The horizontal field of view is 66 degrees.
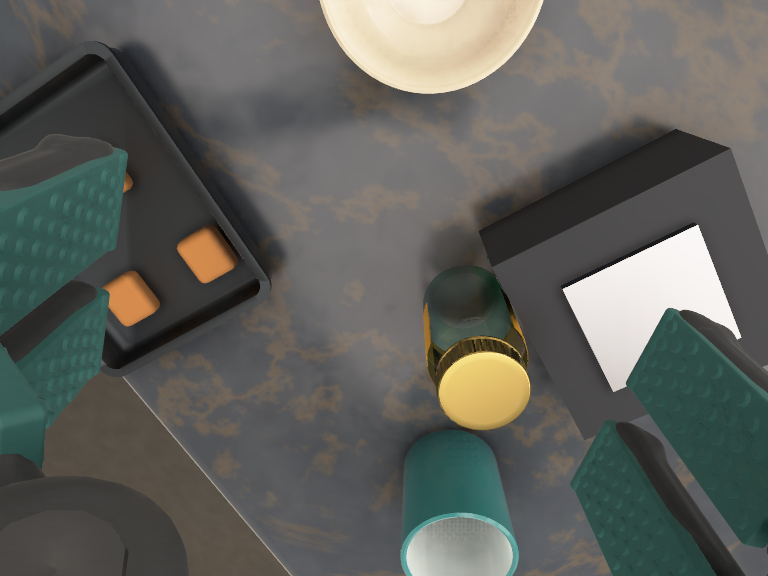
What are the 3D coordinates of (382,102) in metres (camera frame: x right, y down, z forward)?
(-0.001, -0.119, 0.380)

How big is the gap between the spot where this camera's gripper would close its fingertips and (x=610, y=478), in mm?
59

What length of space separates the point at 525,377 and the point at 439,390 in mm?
46

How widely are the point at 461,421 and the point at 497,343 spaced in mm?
48

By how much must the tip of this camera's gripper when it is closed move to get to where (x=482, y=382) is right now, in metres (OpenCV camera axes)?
(0.054, 0.040, 0.192)

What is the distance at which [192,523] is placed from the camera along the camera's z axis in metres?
1.723

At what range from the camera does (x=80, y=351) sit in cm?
11.7

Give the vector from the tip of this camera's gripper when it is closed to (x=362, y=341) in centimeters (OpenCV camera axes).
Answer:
(-1.5, 3.0, 32.0)

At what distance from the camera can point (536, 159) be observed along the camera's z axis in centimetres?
39.1

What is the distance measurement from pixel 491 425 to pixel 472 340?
0.049m

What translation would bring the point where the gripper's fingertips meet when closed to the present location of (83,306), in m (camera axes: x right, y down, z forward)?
(-0.057, -0.007, -0.014)

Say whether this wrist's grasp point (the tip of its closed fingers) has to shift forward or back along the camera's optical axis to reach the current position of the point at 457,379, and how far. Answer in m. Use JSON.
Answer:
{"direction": "forward", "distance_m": 0.191}

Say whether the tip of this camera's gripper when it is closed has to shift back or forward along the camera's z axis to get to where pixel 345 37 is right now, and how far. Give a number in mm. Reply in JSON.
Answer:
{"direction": "forward", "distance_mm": 194}

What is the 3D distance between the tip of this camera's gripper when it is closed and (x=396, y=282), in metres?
0.301

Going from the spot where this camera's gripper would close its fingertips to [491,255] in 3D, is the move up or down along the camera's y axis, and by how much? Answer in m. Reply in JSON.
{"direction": "up", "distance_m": 0.031}

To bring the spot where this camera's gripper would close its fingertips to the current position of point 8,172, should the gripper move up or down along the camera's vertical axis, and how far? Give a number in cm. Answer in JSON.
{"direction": "up", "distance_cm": 2.7}

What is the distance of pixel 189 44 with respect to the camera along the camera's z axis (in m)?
0.371

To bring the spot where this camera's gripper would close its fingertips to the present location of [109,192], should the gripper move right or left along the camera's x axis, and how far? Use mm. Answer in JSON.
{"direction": "left", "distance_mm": 49}

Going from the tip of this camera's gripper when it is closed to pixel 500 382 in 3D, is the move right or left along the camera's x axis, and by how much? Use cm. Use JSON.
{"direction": "right", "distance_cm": 6.4}

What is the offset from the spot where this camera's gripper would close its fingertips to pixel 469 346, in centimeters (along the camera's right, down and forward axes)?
(4.8, 2.1, 19.3)
